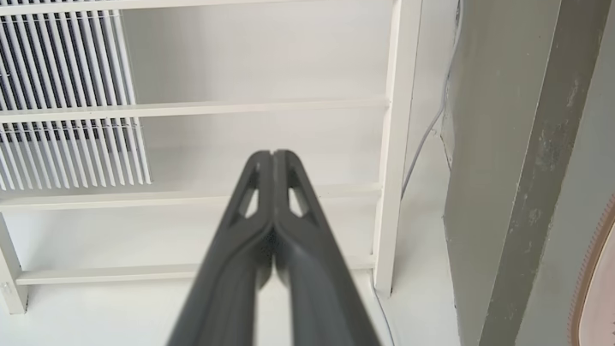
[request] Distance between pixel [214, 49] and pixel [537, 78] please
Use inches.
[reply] My estimate is 26in.
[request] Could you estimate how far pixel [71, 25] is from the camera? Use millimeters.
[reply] That's 692mm.
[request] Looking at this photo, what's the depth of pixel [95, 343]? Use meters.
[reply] Somewhere near 0.95m.
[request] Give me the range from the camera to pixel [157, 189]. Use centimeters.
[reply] 102cm.
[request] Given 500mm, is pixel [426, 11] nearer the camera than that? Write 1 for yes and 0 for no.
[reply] 0
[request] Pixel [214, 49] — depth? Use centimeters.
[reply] Pixel [214, 49] sits about 96cm away.
